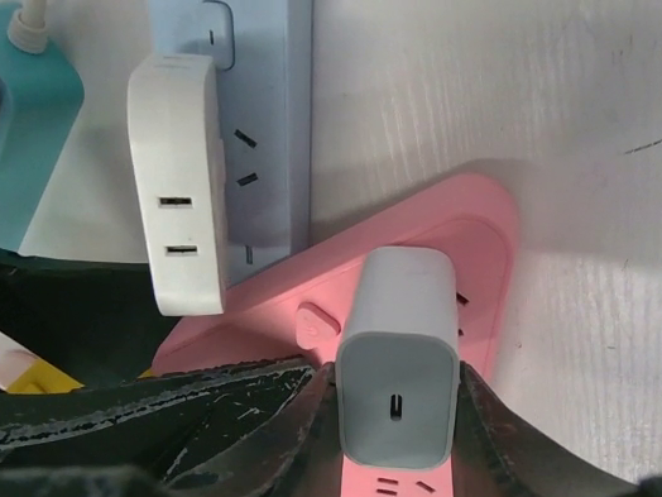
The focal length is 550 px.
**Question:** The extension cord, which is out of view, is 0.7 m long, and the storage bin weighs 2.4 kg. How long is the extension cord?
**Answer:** 0.7 m

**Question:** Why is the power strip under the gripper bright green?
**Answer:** It isn't green; the power strip under the gripper is pink.

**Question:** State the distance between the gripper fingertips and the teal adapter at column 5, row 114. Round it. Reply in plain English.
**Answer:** The straight-line distance between the gripper tips and the teal adapter at column 5, row 114 is 8 inches.

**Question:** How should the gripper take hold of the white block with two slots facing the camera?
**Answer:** Grip it firmly by its two opposite sides and keep the fingers clear of the slots.

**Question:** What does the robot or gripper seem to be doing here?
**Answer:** It seems to be plugging an adapter into a power strip or pulling it out.

